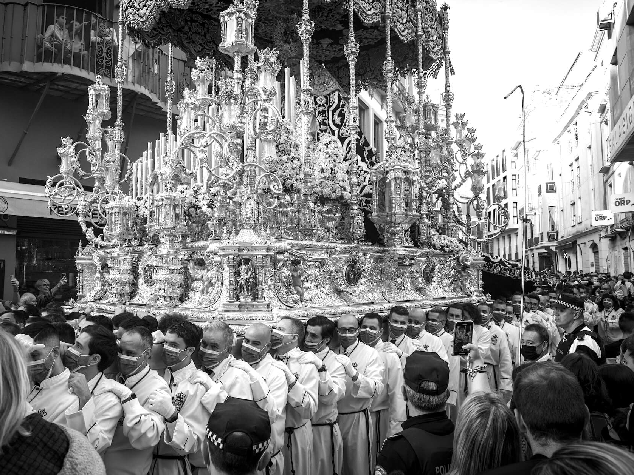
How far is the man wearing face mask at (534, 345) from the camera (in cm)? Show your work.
Opposite edges: (535, 323), (535, 361)
Real span ≈ 31.5 cm
Apparent span = 361 - 323 = 38 px
Focal length ≈ 540 px
Depth = focal length × real span / apparent span = 540 × 31.5 / 38 = 447.6 cm
